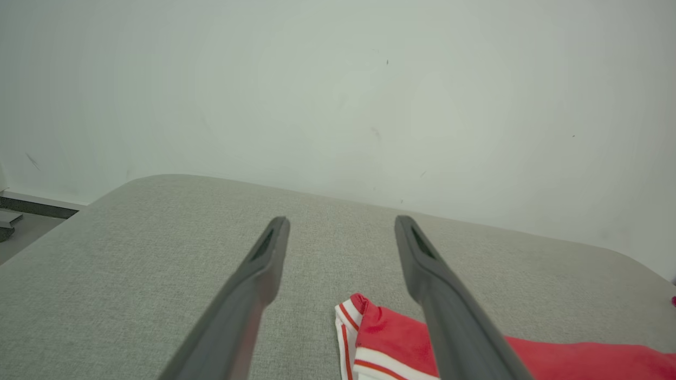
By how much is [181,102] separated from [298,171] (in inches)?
11.79

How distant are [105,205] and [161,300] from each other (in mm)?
183

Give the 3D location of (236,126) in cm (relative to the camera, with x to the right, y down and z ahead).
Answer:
(-22.7, -14.3, 59.0)

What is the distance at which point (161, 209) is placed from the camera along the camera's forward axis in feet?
1.03

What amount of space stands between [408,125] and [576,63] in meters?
0.35

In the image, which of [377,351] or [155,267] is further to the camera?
[155,267]

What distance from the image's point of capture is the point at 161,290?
0.22 m

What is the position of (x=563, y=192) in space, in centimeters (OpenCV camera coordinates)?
(56.2, 0.7, 65.1)

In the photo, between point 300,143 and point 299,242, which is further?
point 300,143

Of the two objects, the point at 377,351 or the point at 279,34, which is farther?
the point at 279,34

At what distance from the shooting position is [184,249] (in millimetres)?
262

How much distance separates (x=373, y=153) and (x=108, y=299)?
514 millimetres

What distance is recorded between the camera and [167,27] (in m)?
0.50

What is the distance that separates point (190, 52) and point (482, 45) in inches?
23.13

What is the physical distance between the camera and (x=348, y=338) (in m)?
0.20

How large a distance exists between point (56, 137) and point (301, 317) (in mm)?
778

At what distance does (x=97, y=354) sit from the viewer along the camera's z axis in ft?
0.55

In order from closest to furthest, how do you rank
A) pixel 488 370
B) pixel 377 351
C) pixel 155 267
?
pixel 488 370
pixel 377 351
pixel 155 267

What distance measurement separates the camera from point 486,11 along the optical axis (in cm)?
47.9

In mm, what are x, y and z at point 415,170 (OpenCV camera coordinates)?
(184, -47, 627)

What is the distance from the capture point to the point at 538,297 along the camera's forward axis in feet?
0.94

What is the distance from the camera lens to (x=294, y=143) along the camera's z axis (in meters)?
0.60

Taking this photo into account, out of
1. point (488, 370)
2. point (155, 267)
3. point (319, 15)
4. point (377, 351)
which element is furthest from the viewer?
point (319, 15)
